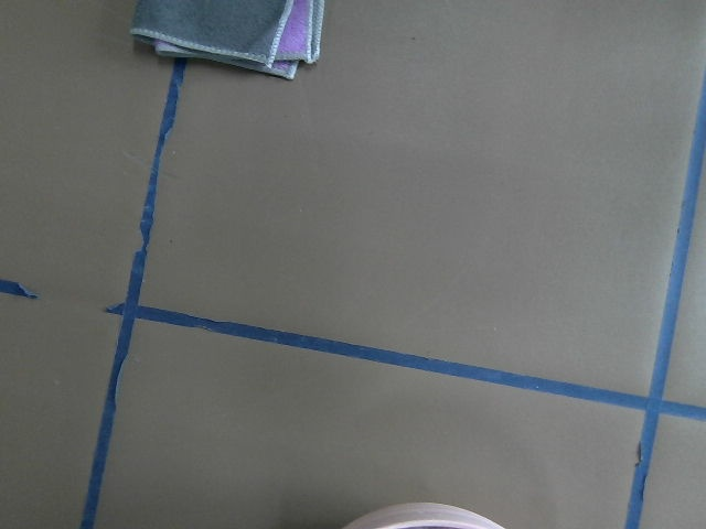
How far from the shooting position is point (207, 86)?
39.7 cm

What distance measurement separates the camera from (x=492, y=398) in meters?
0.385

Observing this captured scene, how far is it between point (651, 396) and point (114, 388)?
0.408 meters

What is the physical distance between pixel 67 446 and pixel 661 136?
1.682 ft

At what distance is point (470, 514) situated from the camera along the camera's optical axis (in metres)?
0.317

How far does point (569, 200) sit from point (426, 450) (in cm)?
21.9

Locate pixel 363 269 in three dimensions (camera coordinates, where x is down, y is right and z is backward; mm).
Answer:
(5, 7, -390)

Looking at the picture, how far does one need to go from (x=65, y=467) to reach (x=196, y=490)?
4.09 inches

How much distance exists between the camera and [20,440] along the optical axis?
393mm

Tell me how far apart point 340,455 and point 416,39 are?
0.325 meters

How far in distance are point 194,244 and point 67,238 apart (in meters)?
0.100

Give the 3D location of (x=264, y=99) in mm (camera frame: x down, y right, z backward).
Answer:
(-127, -70, -396)

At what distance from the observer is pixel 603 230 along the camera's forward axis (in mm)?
386

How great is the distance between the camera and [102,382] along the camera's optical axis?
0.393 metres

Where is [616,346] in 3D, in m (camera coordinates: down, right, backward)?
(0.063, 0.197, -0.383)

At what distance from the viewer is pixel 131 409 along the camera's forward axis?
1.285 feet

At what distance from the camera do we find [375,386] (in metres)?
0.388

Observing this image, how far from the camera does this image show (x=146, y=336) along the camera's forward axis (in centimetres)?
39.3
